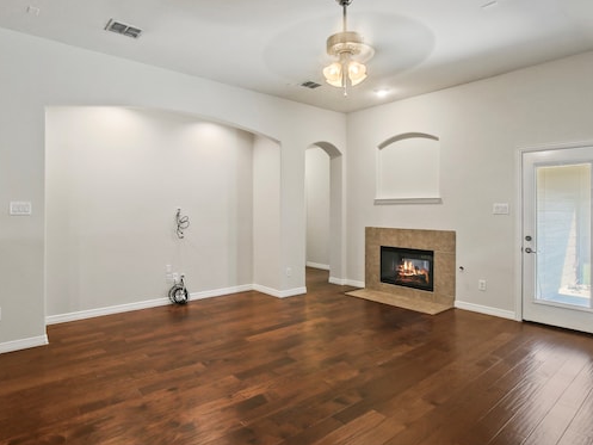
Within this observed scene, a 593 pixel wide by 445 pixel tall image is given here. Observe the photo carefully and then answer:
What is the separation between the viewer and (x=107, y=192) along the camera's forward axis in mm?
4657

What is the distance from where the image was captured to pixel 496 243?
4914 mm

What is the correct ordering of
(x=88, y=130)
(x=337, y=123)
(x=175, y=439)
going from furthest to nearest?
(x=337, y=123) → (x=88, y=130) → (x=175, y=439)

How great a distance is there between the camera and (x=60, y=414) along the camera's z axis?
2389mm

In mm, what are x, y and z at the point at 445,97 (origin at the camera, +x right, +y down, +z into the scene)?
(2154, -1822, 5336)

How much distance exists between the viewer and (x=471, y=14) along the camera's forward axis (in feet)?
10.7

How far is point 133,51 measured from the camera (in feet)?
12.8

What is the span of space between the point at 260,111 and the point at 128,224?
2.51m

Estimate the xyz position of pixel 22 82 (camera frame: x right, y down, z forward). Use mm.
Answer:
(-2744, -1396, 3452)

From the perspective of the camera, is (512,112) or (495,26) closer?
(495,26)

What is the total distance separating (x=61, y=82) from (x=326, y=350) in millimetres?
3891

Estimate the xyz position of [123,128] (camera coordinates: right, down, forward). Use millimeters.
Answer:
(-2340, -1275, 4749)

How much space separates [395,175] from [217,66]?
3.31 meters

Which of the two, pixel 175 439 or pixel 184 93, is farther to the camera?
pixel 184 93

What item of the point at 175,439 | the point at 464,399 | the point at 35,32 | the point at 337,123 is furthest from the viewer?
the point at 337,123

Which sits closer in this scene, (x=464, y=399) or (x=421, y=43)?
(x=464, y=399)

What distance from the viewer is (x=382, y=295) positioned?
5.90 metres

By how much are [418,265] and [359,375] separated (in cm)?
313

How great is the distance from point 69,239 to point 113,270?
0.67 m

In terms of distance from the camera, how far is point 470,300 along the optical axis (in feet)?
17.0

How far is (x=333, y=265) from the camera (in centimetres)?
689

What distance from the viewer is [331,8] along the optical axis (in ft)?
10.2

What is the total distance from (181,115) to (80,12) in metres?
1.93
